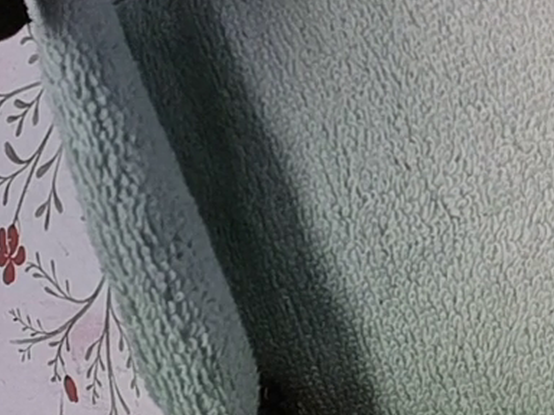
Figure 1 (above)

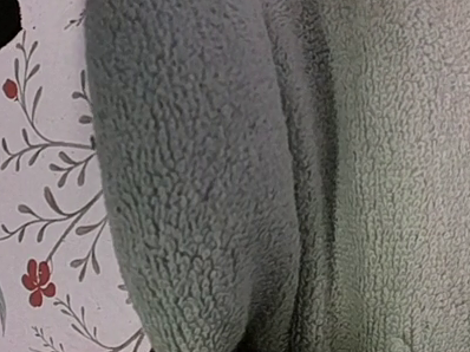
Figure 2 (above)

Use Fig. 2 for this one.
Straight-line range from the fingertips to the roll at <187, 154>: 2.1 in.
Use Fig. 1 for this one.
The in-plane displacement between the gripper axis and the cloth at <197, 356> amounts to 0.2 in left and 1.2 in up.
